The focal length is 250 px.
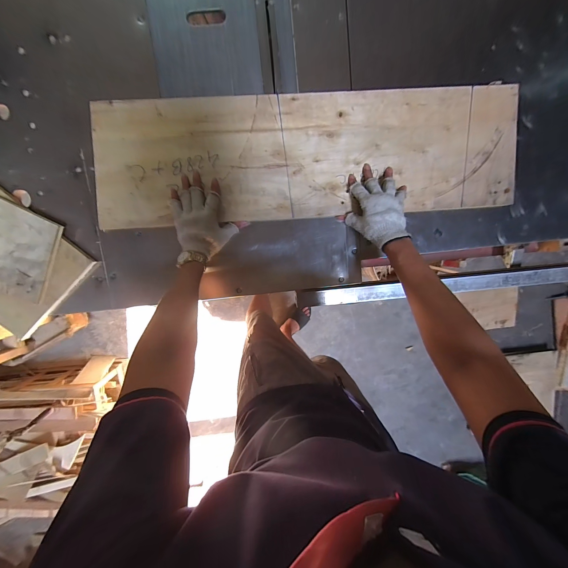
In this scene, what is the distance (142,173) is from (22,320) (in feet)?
1.411

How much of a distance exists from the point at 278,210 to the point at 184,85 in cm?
31.4

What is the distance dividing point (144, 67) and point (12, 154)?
1.080ft

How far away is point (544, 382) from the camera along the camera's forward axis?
1.303 m

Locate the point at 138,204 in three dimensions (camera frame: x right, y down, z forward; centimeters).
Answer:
(-31.2, -17.1, 53.9)

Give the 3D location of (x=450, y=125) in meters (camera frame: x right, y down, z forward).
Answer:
(0.359, -0.342, 0.544)

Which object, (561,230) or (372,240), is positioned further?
(561,230)

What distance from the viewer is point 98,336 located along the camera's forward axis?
1.275 m

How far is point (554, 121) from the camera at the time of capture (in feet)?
1.833

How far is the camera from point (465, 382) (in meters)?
0.334

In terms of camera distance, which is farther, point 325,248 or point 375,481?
point 325,248

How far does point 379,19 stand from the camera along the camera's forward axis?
1.711 feet

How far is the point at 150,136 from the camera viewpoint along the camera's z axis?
52.0 cm

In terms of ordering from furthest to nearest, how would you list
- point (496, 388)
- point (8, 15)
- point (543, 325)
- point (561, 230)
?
point (543, 325)
point (561, 230)
point (8, 15)
point (496, 388)

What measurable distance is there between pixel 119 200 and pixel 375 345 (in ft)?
4.117

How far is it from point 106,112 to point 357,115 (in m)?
0.513

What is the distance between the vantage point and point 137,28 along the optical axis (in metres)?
0.502

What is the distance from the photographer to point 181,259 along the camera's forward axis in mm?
510

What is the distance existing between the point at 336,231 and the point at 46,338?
1.413 metres

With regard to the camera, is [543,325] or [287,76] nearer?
[287,76]

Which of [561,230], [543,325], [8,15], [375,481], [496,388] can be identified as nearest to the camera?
[375,481]

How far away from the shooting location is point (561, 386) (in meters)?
1.324

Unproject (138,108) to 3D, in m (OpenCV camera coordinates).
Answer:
(-0.296, -0.358, 0.515)
